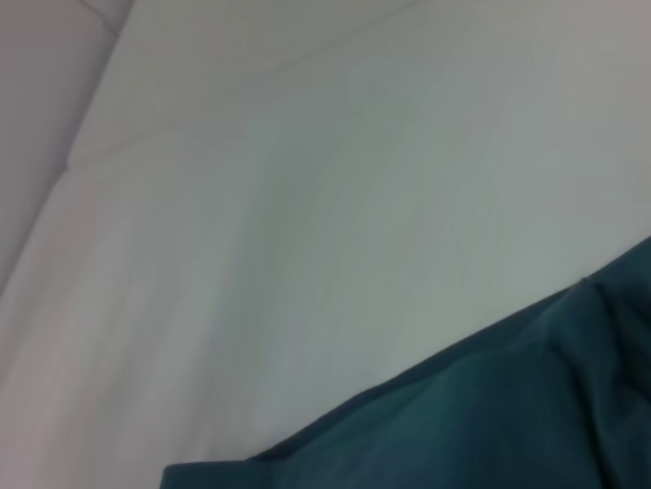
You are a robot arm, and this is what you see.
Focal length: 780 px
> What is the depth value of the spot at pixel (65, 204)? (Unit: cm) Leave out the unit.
84.4
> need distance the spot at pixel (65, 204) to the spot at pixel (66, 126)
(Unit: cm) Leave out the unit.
13.6
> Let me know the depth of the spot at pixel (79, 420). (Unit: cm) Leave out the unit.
57.5
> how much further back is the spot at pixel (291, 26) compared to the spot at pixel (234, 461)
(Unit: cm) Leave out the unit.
21.7
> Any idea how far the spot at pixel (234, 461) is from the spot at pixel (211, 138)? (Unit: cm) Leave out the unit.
30.8
